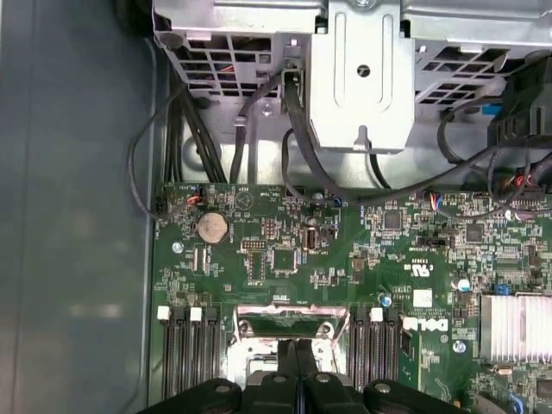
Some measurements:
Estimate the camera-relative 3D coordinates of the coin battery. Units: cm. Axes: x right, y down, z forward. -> (-4.2, 1.0, 22.8)
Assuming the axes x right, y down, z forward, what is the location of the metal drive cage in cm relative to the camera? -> (4.0, -6.1, 15.6)
